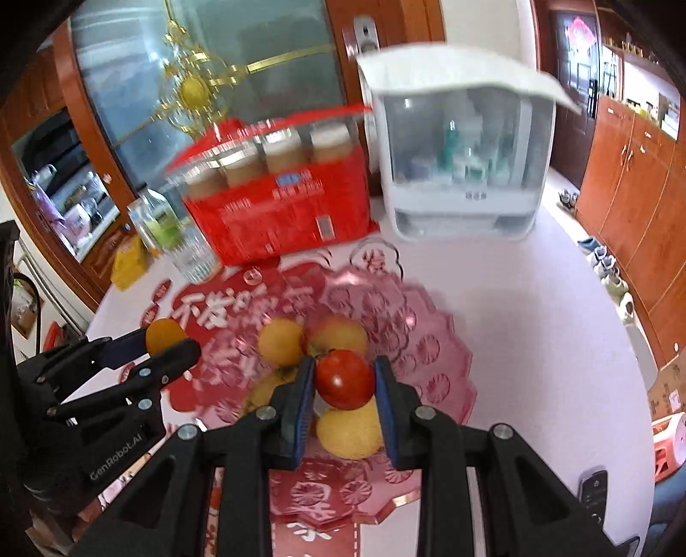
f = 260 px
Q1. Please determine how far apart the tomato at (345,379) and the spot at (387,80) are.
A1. about 0.295 m

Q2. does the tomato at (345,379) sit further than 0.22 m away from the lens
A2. no

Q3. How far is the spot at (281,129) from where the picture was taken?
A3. about 0.306 m

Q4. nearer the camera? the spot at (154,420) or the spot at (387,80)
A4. the spot at (154,420)

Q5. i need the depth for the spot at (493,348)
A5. about 0.280 m

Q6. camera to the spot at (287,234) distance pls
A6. about 0.407 m

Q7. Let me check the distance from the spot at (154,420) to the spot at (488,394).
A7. about 0.300 m

